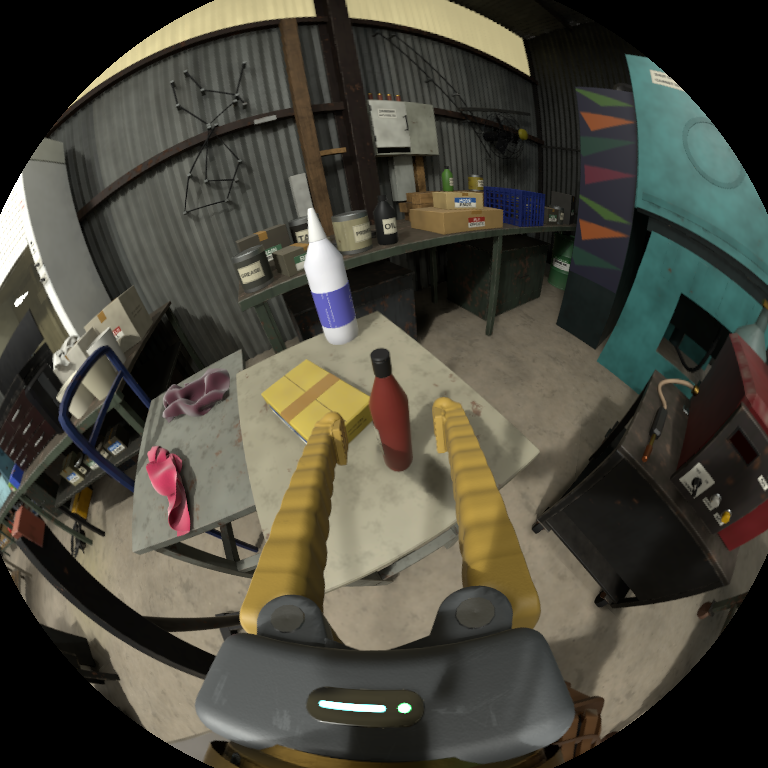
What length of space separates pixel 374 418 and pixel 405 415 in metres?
0.03

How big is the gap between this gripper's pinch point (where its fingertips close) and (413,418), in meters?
0.13

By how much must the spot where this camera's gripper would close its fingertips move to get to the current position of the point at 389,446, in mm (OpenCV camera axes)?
(0, 24, 21)

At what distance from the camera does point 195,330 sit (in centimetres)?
160.7

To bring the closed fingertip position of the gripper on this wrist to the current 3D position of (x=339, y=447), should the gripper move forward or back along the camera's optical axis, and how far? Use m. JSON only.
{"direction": "back", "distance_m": 0.034}

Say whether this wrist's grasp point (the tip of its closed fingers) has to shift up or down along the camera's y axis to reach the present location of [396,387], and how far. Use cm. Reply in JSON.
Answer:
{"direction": "up", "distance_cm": 3.7}

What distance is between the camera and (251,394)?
435 mm

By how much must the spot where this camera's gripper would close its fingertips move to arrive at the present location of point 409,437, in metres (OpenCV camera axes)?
(0.021, 0.015, 0.026)

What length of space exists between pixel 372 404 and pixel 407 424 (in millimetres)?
43

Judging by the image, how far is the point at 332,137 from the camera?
121.7 centimetres

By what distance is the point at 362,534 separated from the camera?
246 millimetres

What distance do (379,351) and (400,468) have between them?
0.520 feet

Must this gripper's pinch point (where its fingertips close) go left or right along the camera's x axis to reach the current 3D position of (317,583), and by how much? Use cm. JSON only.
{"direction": "left", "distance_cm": 2.9}

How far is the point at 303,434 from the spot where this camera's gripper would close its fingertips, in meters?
0.13

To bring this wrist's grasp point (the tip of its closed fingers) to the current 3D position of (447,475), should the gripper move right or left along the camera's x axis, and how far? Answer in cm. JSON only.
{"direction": "right", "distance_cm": 7.1}

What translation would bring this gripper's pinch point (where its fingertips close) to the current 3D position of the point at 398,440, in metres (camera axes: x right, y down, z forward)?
(0.009, 0.015, 0.013)

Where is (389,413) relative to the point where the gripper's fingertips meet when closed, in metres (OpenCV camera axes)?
(0.000, -0.015, -0.017)

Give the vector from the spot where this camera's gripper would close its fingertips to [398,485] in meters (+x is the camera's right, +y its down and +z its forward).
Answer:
(0.012, 0.081, 0.054)

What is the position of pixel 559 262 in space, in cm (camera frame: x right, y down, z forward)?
(196.6, -136.1, 212.9)

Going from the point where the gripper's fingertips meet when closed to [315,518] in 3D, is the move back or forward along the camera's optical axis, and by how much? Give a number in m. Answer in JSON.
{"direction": "back", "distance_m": 0.135}
